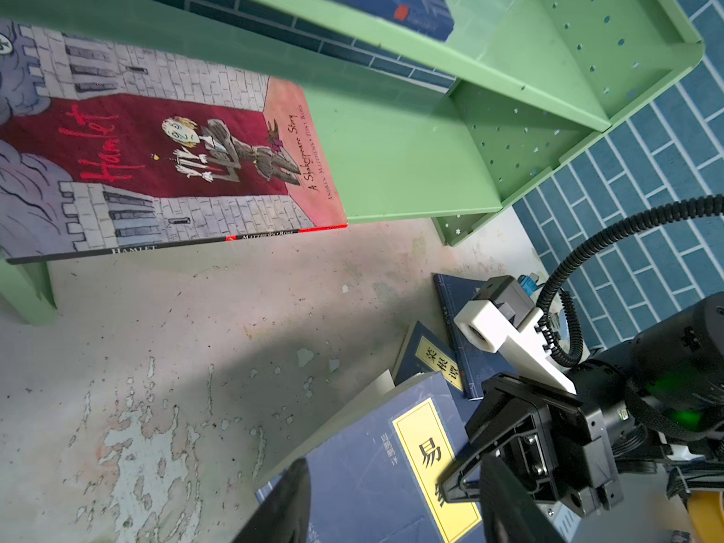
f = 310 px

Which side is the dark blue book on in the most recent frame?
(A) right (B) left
(A)
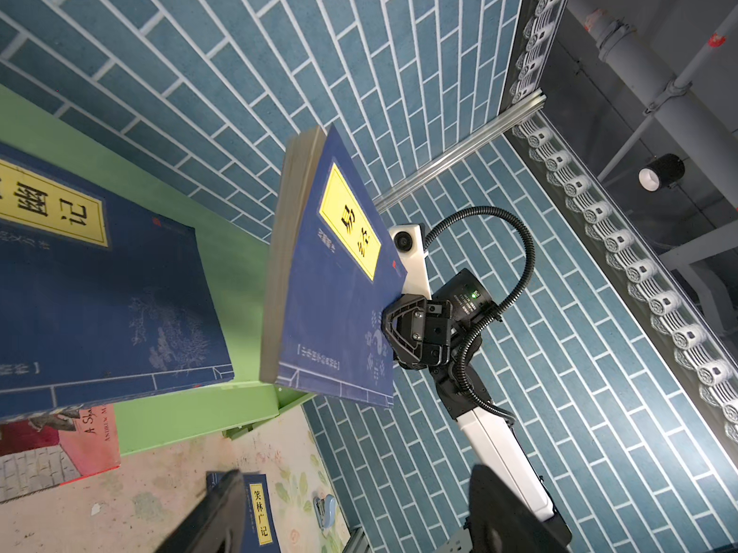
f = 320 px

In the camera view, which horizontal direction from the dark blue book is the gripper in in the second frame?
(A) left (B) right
(B)
